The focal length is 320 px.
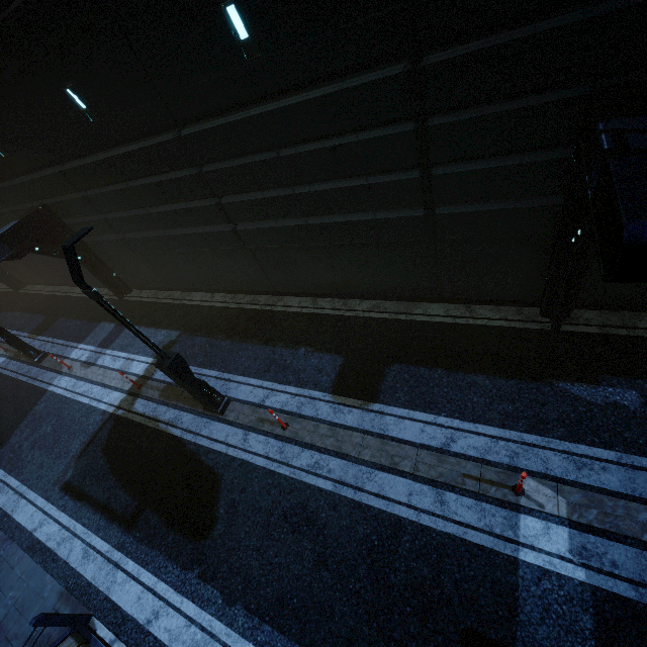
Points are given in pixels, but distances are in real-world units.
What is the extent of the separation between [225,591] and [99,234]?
13586mm

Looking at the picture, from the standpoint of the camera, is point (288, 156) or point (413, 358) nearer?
point (288, 156)

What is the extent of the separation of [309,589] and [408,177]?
8449 millimetres

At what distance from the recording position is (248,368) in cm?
1033

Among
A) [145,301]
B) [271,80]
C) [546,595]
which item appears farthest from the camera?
[145,301]

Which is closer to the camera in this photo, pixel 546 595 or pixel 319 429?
pixel 546 595

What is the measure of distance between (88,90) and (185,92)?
314cm

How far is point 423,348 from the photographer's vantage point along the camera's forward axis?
344 inches

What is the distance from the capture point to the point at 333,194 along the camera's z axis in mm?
7949

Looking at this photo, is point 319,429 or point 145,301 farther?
point 145,301

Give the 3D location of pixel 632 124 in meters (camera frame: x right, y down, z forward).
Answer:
(3.82, -2.46, 4.00)

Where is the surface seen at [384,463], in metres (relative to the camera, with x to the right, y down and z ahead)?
(1.34, 3.07, 7.09)

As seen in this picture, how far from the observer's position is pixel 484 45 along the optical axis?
4.97 meters

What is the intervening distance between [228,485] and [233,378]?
3.26 m

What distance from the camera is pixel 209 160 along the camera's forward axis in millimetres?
8531

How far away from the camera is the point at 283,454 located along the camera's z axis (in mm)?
8016

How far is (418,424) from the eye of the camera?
7445mm

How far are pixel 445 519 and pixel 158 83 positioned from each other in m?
11.3

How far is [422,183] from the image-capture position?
22.9ft

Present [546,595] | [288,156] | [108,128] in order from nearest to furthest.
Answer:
[546,595]
[288,156]
[108,128]

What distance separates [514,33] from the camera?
4785mm

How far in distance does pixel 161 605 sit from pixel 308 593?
3.26 metres

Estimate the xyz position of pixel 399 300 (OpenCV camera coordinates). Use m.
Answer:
(2.39, -0.71, 10.13)
